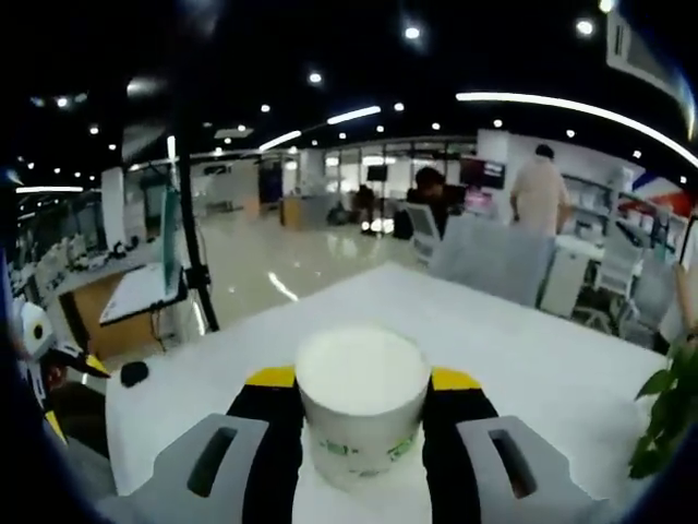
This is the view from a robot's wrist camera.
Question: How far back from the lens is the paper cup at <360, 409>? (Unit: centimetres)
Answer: About 6.6 centimetres.

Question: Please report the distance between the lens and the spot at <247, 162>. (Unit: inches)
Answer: Roughly 216.6 inches.

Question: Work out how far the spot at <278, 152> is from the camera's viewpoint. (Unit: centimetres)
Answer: Somewhere near 554.3 centimetres.

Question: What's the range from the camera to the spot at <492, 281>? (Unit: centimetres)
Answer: Maybe 77.9 centimetres.

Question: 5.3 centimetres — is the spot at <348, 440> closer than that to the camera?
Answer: No

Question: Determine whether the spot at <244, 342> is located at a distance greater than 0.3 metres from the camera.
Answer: Yes

